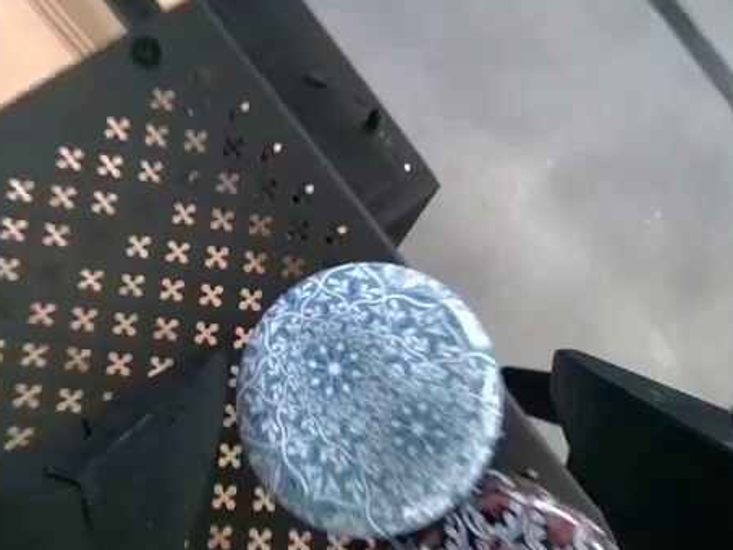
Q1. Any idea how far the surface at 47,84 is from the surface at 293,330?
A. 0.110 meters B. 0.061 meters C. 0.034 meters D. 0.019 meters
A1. A

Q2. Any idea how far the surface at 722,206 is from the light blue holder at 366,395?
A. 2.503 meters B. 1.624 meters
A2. B

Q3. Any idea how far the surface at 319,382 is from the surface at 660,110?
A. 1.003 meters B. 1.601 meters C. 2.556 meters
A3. B

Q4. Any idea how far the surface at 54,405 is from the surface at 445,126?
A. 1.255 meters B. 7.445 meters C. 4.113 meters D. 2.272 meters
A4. A

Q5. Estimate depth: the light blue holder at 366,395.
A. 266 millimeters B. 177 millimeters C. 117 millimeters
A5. C

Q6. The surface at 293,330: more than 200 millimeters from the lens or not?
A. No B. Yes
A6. A

